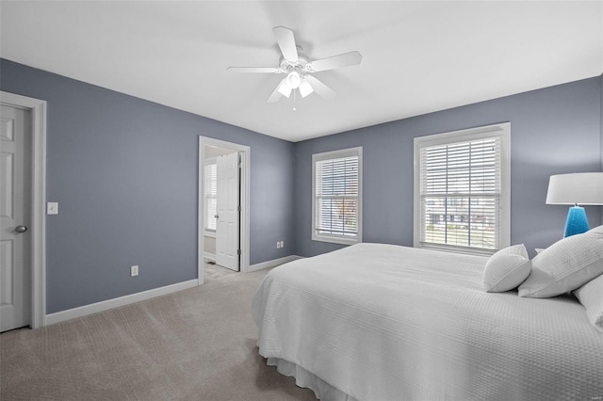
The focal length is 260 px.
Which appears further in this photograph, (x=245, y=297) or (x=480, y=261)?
(x=245, y=297)

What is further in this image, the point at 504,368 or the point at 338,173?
the point at 338,173

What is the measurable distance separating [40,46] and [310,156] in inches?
151

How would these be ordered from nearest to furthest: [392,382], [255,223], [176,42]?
1. [392,382]
2. [176,42]
3. [255,223]

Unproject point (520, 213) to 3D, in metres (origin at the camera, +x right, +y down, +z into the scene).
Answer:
(2.54, 0.15, 3.00)

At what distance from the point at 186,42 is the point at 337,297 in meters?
2.24

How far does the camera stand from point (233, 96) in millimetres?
3100

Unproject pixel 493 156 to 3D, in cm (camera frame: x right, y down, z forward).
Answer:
(237, -54, 321)

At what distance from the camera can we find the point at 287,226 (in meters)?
5.32

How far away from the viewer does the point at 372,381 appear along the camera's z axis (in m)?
1.35

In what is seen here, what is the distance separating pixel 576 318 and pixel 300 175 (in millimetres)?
4542

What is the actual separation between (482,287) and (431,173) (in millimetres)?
2466

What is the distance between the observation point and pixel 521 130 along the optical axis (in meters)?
2.99

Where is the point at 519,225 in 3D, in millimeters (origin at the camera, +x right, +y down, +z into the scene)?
(2532, 290, 3010)

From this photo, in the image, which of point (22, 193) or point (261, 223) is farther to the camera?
point (261, 223)

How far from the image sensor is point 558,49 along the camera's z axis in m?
2.13

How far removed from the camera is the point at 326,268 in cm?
197

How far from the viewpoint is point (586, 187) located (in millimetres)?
2195

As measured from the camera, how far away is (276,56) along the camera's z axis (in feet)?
7.35

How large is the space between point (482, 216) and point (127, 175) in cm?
441

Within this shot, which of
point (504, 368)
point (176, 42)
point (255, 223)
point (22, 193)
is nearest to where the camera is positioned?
point (504, 368)

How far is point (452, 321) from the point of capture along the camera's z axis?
120 centimetres

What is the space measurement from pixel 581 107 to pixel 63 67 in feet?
16.9
